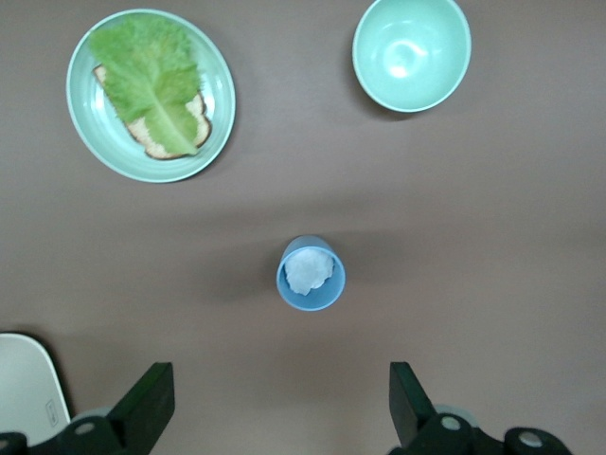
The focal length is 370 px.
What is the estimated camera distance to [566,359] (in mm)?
588

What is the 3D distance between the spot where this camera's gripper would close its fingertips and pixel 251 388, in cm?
45.3

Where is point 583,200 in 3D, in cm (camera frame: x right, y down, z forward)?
(40.2, -4.5, 52.6)

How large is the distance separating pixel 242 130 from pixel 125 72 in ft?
0.493

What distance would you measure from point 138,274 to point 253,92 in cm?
29.8

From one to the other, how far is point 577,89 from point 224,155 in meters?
0.481

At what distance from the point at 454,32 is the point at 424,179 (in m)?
0.181

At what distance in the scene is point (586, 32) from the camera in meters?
0.473

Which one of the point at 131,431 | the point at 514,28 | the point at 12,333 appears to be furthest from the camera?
the point at 12,333

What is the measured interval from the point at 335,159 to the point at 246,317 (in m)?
0.262

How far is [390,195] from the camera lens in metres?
0.511

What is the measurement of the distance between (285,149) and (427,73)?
20.4 centimetres

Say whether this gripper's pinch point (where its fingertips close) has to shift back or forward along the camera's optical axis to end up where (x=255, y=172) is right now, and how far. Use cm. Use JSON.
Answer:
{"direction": "forward", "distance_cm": 33.1}

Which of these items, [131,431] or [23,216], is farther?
[23,216]

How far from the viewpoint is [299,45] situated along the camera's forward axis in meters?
0.460

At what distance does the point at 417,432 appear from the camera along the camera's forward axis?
11.1 centimetres

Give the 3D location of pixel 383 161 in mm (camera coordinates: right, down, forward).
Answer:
(105, -95, 500)

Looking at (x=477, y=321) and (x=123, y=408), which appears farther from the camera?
(x=477, y=321)

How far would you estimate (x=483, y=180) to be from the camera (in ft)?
1.681

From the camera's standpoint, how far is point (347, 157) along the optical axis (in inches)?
19.55

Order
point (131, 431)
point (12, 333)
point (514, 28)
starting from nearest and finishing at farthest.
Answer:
point (131, 431), point (514, 28), point (12, 333)

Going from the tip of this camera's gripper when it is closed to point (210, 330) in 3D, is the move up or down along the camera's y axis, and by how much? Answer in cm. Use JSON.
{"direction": "down", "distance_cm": 8.5}

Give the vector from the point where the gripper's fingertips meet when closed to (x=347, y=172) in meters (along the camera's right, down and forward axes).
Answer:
(0.066, -0.142, 0.337)

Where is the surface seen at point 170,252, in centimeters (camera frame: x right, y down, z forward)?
(-19.0, 3.0, 51.5)

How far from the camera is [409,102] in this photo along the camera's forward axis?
0.454 m

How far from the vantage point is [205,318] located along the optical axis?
541mm
